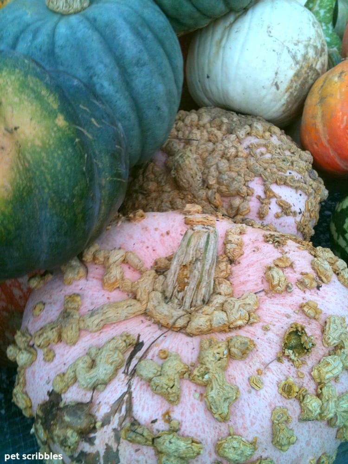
- What distance separates the pumpkin stem @ column 193, row 267 from the camera? (in m) Use a full sentence.
- In this image, the depth of the pumpkin stem @ column 193, row 267 is roughly 0.592 meters.
- Width of the pumpkin stem @ column 193, row 267 please. (in m) Use a full sentence.
- The pumpkin stem @ column 193, row 267 has a width of 0.038 meters.
- Give me the direct distance from the pumpkin @ column 231, row 173 to the pumpkin stem @ column 193, row 267. (in m) Use a full sentence.
- Measured point to point, the pumpkin @ column 231, row 173 and the pumpkin stem @ column 193, row 267 are 0.188 meters apart.
- Distance of the pumpkin @ column 231, row 173 from the lens? (in m) Use a full sentence.
- The camera sees the pumpkin @ column 231, row 173 at a depth of 0.747 meters.
